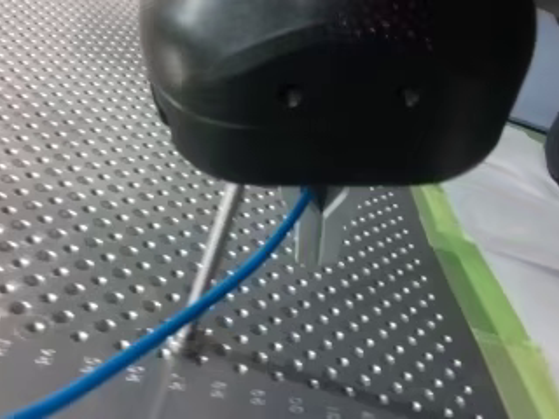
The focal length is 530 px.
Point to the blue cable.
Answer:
(191, 309)

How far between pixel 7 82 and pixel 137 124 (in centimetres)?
10.3

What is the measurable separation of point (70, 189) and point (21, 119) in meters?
0.089

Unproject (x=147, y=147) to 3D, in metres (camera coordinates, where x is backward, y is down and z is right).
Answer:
(-0.421, -0.049, -0.104)

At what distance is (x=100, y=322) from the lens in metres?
0.265

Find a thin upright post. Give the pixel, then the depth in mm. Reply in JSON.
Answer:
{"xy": [210, 257], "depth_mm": 238}

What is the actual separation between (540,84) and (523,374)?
828 millimetres

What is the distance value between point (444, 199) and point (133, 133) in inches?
11.91

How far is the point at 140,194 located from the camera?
0.364 m

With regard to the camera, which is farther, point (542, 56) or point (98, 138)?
point (542, 56)

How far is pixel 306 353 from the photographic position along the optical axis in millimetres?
296

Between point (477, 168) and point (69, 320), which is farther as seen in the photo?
point (477, 168)

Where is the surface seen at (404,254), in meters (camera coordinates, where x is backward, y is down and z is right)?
(-0.418, 0.035, 0.099)

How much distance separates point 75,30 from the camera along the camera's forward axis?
0.560 metres

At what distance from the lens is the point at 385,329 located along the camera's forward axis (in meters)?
0.335

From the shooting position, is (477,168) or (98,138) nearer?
(98,138)

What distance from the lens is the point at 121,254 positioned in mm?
309

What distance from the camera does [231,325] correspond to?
29.2 cm

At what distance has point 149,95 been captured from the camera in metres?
0.492
